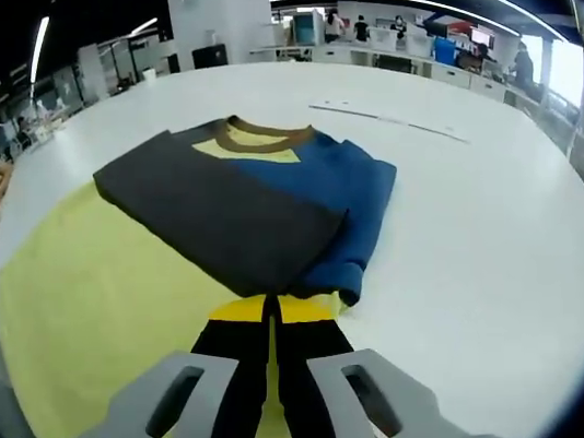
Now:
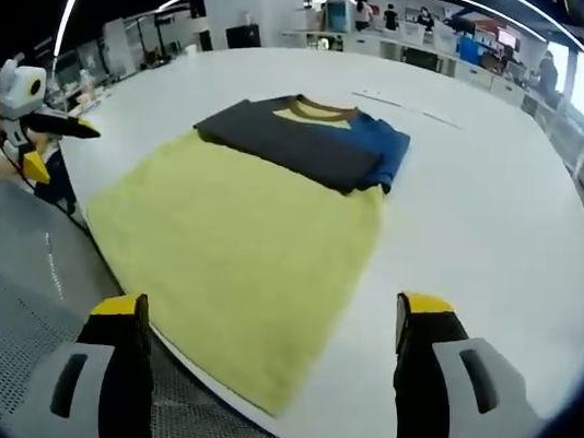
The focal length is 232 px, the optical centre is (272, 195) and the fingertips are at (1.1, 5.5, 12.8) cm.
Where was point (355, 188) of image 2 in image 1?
[289, 293]
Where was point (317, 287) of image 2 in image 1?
out of view
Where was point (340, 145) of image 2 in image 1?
[271, 195]
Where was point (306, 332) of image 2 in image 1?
out of view
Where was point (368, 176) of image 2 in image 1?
[315, 269]
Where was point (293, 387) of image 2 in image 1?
out of view
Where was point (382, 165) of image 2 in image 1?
[345, 239]
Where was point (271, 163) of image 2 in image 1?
[160, 239]
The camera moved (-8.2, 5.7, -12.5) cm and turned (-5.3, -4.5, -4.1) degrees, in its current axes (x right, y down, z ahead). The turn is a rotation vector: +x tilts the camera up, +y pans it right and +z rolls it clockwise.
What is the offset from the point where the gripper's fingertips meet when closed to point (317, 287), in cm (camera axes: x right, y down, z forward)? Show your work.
Same point in image 1: out of view, so can't triangulate
Depth ≈ 17.8 cm
Right of the camera ≈ 3.7 cm
Down from the camera ≈ 7.6 cm
From the fingertips = (right, down, depth) − fingertips = (3.7, 7.6, 17.8) − (1.1, 5.5, 12.8) = (2.6, 2.1, 5.0) cm
Between the fingers? no
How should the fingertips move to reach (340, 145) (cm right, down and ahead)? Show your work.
Same point in image 1: (271, 195)
Lens distortion: too large to triangulate
Depth ≈ 31.8 cm
Right of the camera ≈ 9.8 cm
Down from the camera ≈ -7.2 cm
From the fingertips = (right, down, depth) − fingertips = (9.8, -7.2, 31.8) − (1.1, 5.5, 12.8) = (8.7, -12.7, 19.0) cm
Between the fingers? no
